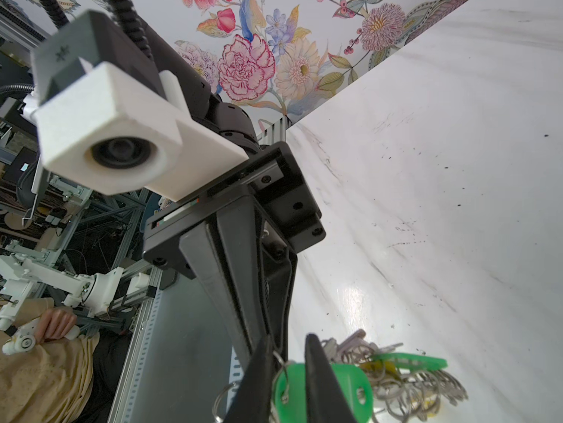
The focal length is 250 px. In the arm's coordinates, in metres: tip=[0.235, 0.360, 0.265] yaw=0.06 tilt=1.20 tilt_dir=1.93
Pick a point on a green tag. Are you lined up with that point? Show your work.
Green tag: at (296, 401)
Spot straight below the gripper: (434, 381)
Offset right in the image: about -0.008 m
Offset up in the image: about -0.015 m
Image right, in the arm's axes = (cos(yaw), sin(yaw)) = (cos(0.06), sin(0.06)) = (0.998, 0.060)
Image up, in the arm's axes = (-sin(yaw), cos(yaw)) = (-0.060, 0.998)
Move = offset right * image right + offset up * image up = -0.008 * (0.998, 0.060) + (-0.015) * (-0.060, 0.998) = (-0.007, -0.015) m
New position = tip + move = (0.235, 0.360) + (-0.007, -0.015) = (0.228, 0.345) m
Length of the move = sqrt((-0.007)^2 + (-0.015)^2) = 0.017 m
Lined up (within 0.02 m)? 0.017 < 0.02, so yes
